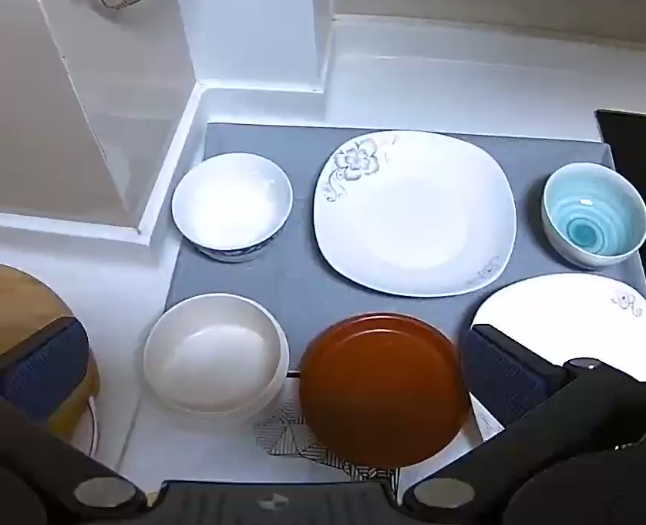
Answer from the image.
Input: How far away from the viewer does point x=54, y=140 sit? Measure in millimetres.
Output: Maybe 424 mm.
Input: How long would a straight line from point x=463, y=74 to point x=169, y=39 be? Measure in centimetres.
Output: About 37.7 cm.
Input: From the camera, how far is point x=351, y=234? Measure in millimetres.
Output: Looks like 566 mm.
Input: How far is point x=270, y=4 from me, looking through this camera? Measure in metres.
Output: I'd estimate 0.538 m.
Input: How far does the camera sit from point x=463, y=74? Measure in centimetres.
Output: The camera is 70.2 cm from point x=463, y=74.
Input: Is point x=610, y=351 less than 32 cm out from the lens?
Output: no
